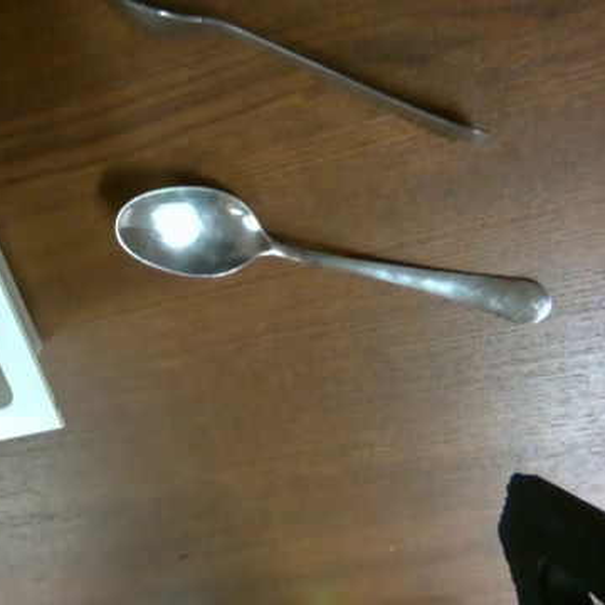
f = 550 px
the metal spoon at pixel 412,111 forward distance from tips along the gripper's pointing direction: 15.8 cm.
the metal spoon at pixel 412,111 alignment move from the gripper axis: Right 6.9 cm, up 4.9 cm.
